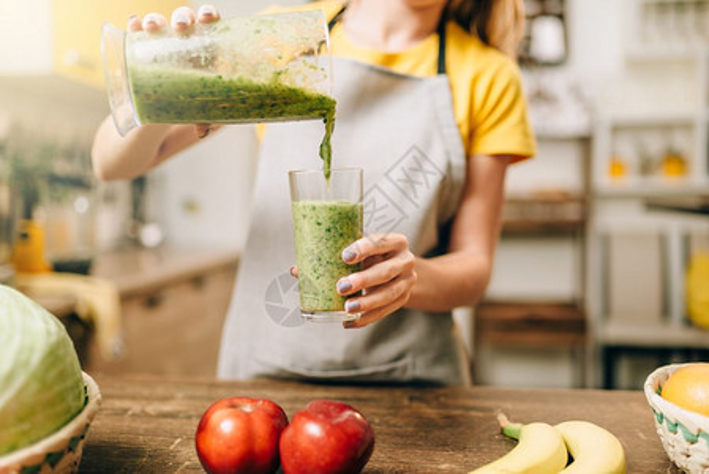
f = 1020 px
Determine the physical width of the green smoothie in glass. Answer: about 2.4 inches
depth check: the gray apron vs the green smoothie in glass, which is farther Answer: the gray apron
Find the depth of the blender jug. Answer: about 36.4 inches
